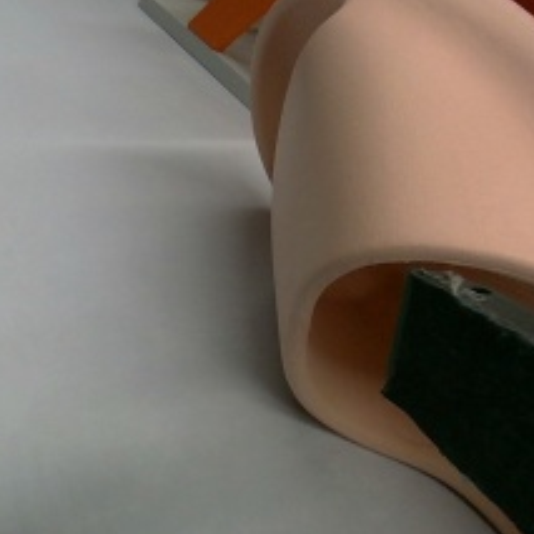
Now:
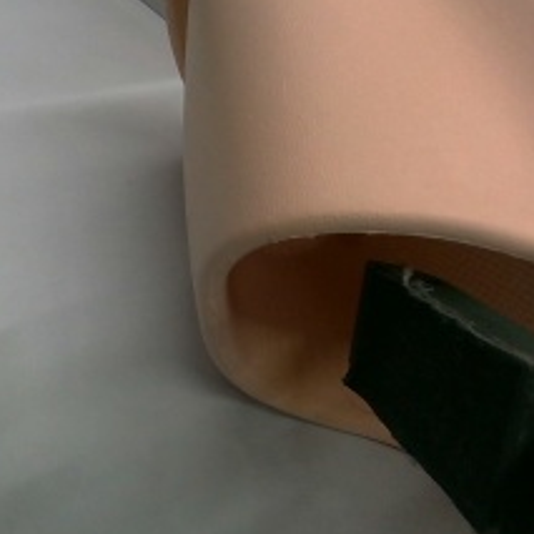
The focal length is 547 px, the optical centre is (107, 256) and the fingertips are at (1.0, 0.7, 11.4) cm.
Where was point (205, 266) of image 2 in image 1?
[304, 282]
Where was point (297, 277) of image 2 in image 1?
[375, 309]
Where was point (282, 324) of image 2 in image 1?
[353, 357]
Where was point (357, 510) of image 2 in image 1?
[395, 529]
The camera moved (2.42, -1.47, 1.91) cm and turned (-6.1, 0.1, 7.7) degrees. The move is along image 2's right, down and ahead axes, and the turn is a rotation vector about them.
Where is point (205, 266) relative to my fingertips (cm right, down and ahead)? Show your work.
Match in image 1: (304, 282)
Lens distortion: small
Without the rotation = (304, 282) rotated by (6.1, -0.1, -7.7) degrees = (301, 197)
Parallax in x = 301 - 205 = 96 px
Pixels from centre = 301 - 107 = 194 px
Depth = (focal length * move right - pixels from centre * move ahead) / parallax = (547 * 2.42 - 194 * 1.91) / 96 = (1323.74 - 370.54) / 96 = 953.2 / 96 = 9.9 cm
Right of the camera = (x - centre x) * depth / focal length = (205 - 107) * 9.9 / 547 = 1.8 cm
Down from the camera = (y - centre y) * depth / focal length = (266 - 256) * 9.9 / 547 = 0.2 cm
From the fingertips = (right, down, depth) - fingertips = (1.8, 0.2, 9.9) - (1.0, 0.7, 11.4) = (0.8, -0.5, -1.5) cm
If I closed now, would that point be between the fingertips? yes
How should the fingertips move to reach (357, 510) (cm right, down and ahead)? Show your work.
Match in image 1: (395, 529)
Lens distortion: small
Without the rotation = (395, 529) rotated by (6.1, -0.1, -7.7) degrees = (411, 421)
Parallax in y = 421 - 510 = -89 px
Pixels from centre = 421 - 256 = 165 px
Depth = (focal length * move down - pixels from centre * move ahead) / parallax = (547 * (-1.47) - 165 * 1.91) / (-89) = (-804.09 - 315.15) / (-89) = -1119.24 / (-89) = 12.6 cm
Right of the camera = (x - centre x) * depth / focal length = (357 - 107) * 12.6 / 547 = 5.8 cm
Down from the camera = (y - centre y) * depth / focal length = (510 - 256) * 12.6 / 547 = 5.9 cm
From the fingertips = (right, down, depth) - fingertips = (5.8, 5.9, 12.6) - (1.0, 0.7, 11.4) = (4.8, 5.2, 1.2) cm
If I closed now, would that point be between the fingertips? no
